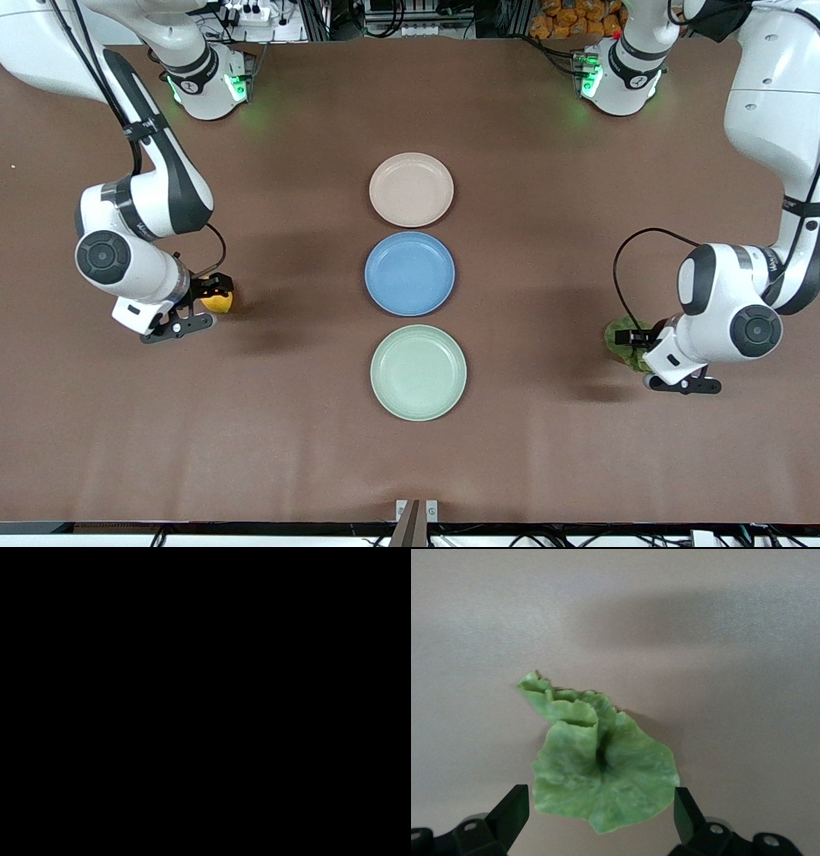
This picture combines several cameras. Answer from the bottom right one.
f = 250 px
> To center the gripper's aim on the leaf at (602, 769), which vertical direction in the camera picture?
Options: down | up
up
